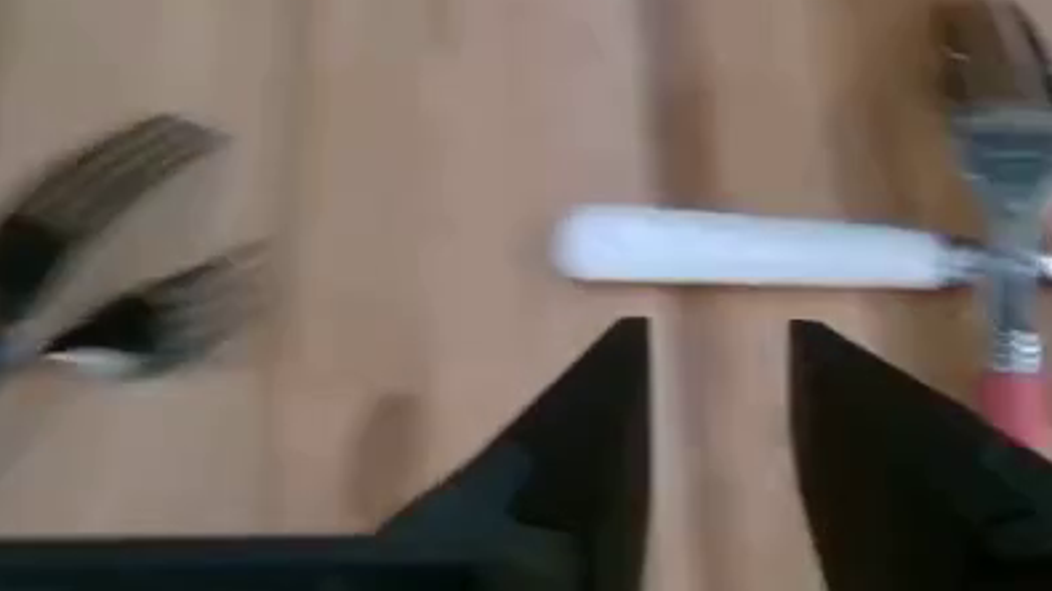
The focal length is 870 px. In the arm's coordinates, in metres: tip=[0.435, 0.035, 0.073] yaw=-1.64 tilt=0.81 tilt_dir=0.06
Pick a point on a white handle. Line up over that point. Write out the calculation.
White handle: at (752, 246)
Spot straight below the gripper: (747, 452)
Offset right in the image ≈ 0.003 m
Offset up in the image ≈ 0.043 m
Image right, in the arm's axes = (cos(yaw), sin(yaw)) = (cos(-1.64), sin(-1.64)) = (-0.069, -0.998)
Image up, in the arm's axes = (-sin(yaw), cos(yaw)) = (0.998, -0.069)
Move = offset right · image right + offset up · image up = 0.003 · (-0.069, -0.998) + 0.043 · (0.998, -0.069) = (0.043, -0.006) m
New position = tip + move = (0.435, 0.035) + (0.043, -0.006) = (0.478, 0.029) m
Length of the move = √(0.043² + (-0.006)²) = 0.043 m
Lined up before the move (within 0.02 m)? 0.043 ≥ 0.02, so no
